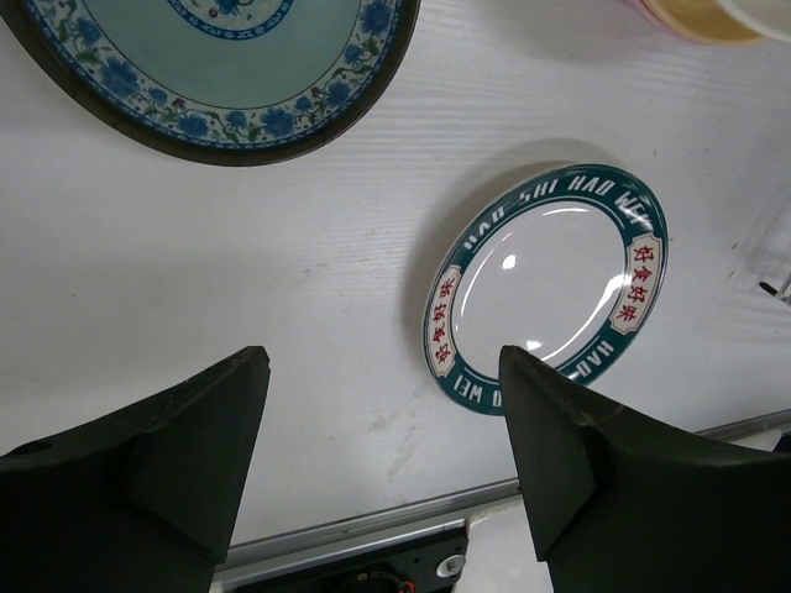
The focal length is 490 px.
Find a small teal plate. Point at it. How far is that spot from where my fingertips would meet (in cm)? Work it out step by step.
Where the fingertips would meet: pixel (379, 356), depth ≈ 14.9 cm
Small teal plate: pixel (210, 62), depth ≈ 19.0 cm
Ahead = object depth - fingertip depth = 19.0 - 14.9 = 4.1 cm
Right of the fingertips ≈ -6.9 cm
Down from the fingertips ≈ -11.2 cm
Straight-line distance = √(ahead² + right² + down²) = √(4.1² + (-6.9)² + (-11.2)²) = 13.8 cm
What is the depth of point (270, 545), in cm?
35.2
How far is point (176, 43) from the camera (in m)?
0.184
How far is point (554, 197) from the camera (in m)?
0.278
